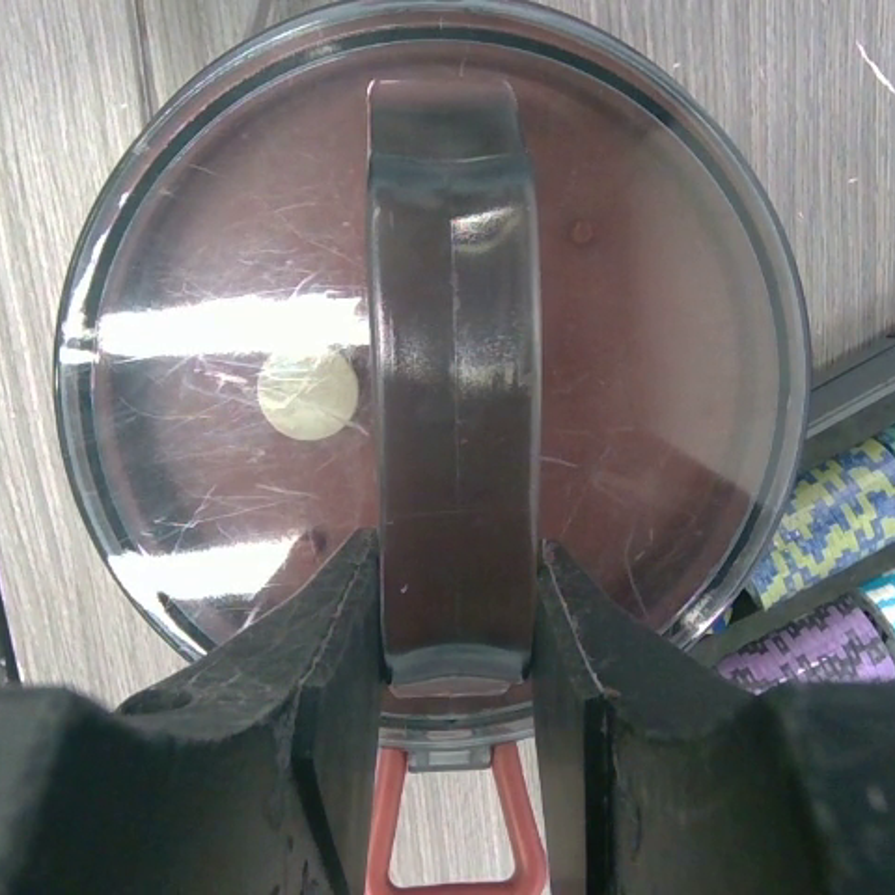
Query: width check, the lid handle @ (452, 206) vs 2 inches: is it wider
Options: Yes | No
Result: No
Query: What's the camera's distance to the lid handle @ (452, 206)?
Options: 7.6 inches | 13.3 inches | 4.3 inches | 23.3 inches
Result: 4.3 inches
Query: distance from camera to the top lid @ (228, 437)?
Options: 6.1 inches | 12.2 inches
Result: 6.1 inches
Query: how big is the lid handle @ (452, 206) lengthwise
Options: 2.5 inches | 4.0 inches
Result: 4.0 inches
